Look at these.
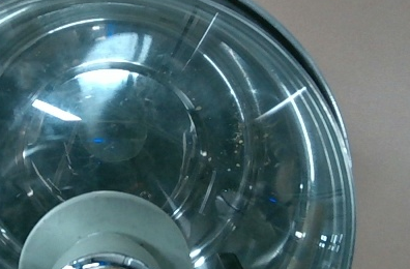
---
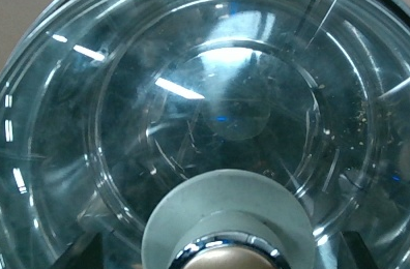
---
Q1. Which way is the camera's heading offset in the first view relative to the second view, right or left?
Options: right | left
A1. right

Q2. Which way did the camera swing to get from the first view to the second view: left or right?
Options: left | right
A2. left

